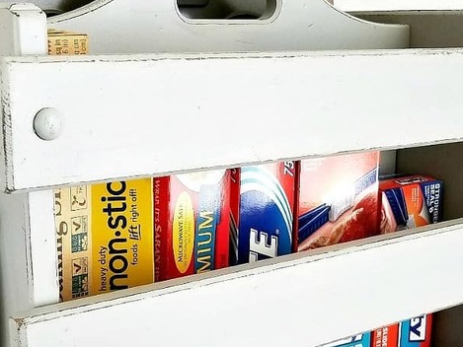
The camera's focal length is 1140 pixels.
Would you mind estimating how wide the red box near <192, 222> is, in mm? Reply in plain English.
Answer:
To grasp the red box near <192, 222>, the gripper must open about 64 millimetres.
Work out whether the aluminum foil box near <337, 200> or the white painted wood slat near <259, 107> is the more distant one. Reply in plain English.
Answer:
Checking the aluminum foil box near <337, 200> against the white painted wood slat near <259, 107>, the farther from the camera turns out to be the aluminum foil box.
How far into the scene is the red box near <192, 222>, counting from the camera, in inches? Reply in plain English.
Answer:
The red box near <192, 222> has a depth from the camera of 36.7 inches.
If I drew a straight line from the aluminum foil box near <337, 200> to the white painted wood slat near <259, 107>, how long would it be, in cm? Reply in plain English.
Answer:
Straight-line distance, the aluminum foil box near <337, 200> to the white painted wood slat near <259, 107>: 20.7 centimetres.
